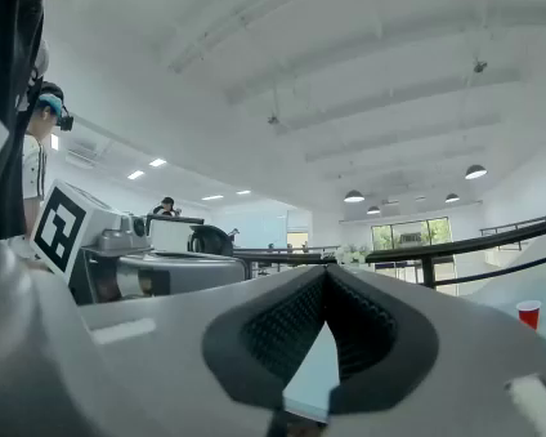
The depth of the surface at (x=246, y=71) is 267.3 cm.
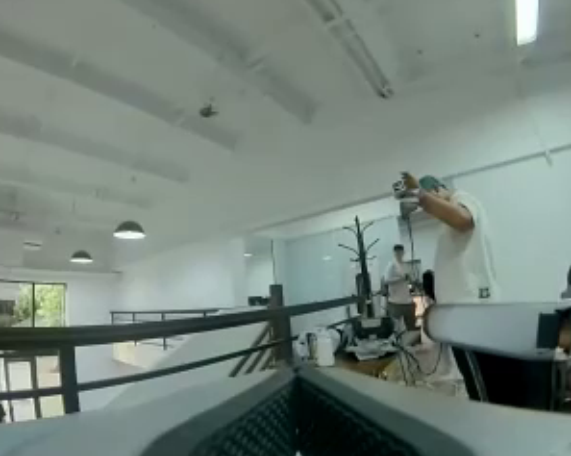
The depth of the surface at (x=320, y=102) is 401.0 cm.
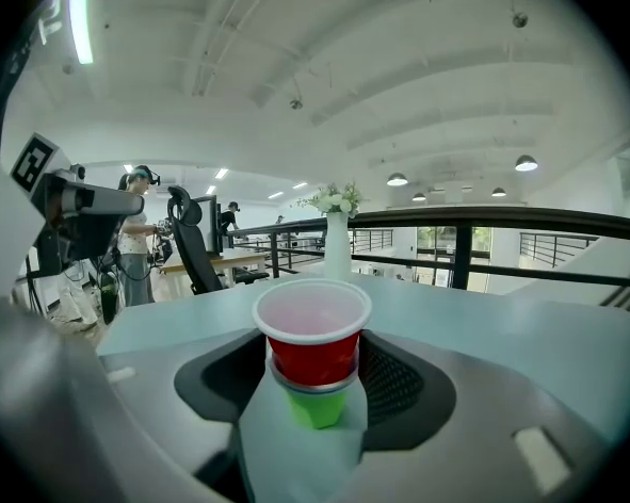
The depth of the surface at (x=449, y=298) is 36.2 cm.
